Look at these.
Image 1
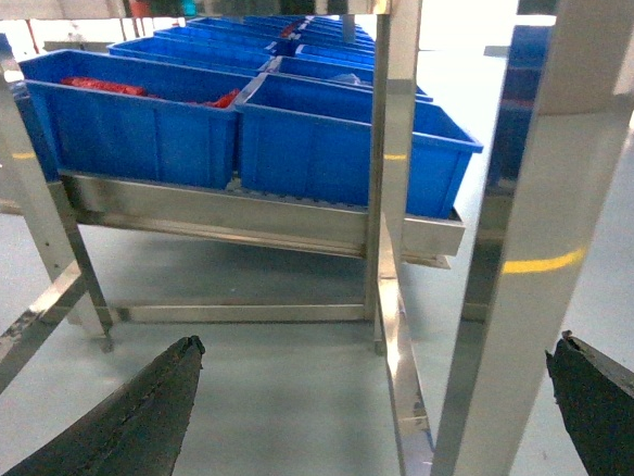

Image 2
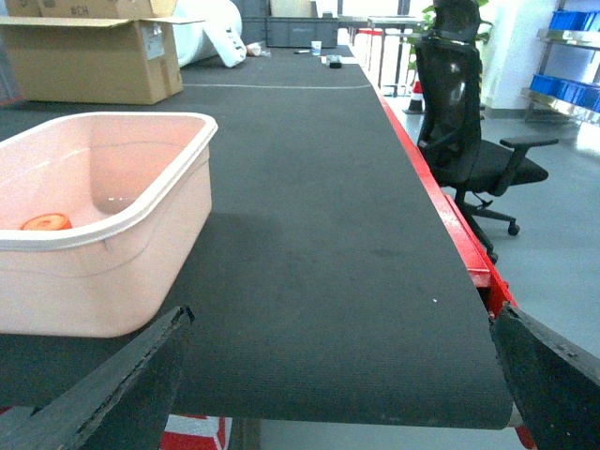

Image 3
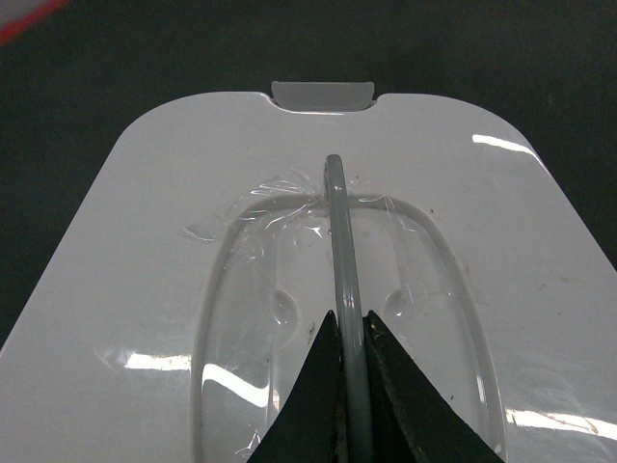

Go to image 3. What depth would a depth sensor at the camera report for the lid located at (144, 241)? 15.1 centimeters
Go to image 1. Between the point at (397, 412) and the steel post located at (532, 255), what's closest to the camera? the steel post located at (532, 255)
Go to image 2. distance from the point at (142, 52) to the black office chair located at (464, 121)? 123.5 centimeters
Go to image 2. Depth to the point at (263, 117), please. 110.0 centimeters
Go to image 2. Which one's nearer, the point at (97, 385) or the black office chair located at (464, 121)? the point at (97, 385)
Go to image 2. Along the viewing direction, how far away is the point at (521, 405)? 8.8 centimeters
